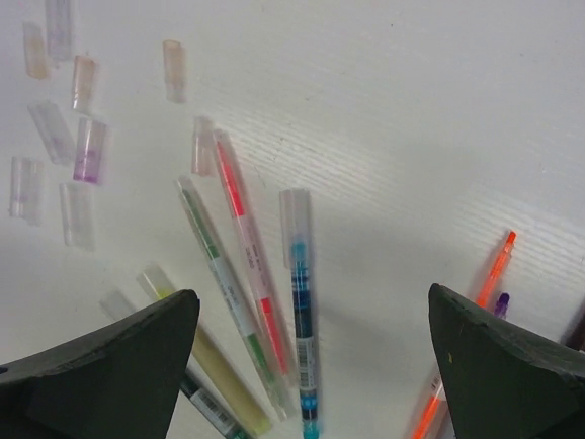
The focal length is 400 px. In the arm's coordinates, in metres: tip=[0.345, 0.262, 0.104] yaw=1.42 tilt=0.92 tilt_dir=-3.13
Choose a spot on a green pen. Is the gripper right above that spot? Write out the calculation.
Green pen: pixel (203, 228)
Spot straight below the gripper: (344, 283)
Gap right in the image ≈ -0.083 m
Gap up in the image ≈ 0.032 m
Image right, in the arm's axes = (cos(yaw), sin(yaw)) = (cos(1.42), sin(1.42)) = (0.150, 0.989)
Image up, in the arm's axes = (-sin(yaw), cos(yaw)) = (-0.989, 0.150)
Move = gap right * image right + gap up * image up = -0.083 * (0.150, 0.989) + 0.032 * (-0.989, 0.150) = (-0.044, -0.077) m
Target = tip + move = (0.345, 0.262) + (-0.044, -0.077) = (0.301, 0.185) m
Distance to move = sqrt((-0.044)^2 + (-0.077)^2) = 0.089 m
Lined up (within 0.02 m)? 0.089 >= 0.02, so no
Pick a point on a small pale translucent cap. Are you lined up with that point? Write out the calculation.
Small pale translucent cap: pixel (294, 199)
Spot straight below the gripper: (344, 283)
Gap right in the image ≈ -0.028 m
Gap up in the image ≈ 0.046 m
Image right, in the arm's axes = (cos(yaw), sin(yaw)) = (cos(1.42), sin(1.42)) = (0.150, 0.989)
Image up, in the arm's axes = (-sin(yaw), cos(yaw)) = (-0.989, 0.150)
Move = gap right * image right + gap up * image up = -0.028 * (0.150, 0.989) + 0.046 * (-0.989, 0.150) = (-0.050, -0.021) m
Target = tip + move = (0.345, 0.262) + (-0.050, -0.021) = (0.295, 0.241) m
Distance to move = sqrt((-0.050)^2 + (-0.021)^2) = 0.054 m
Lined up (within 0.02 m)? 0.054 >= 0.02, so no
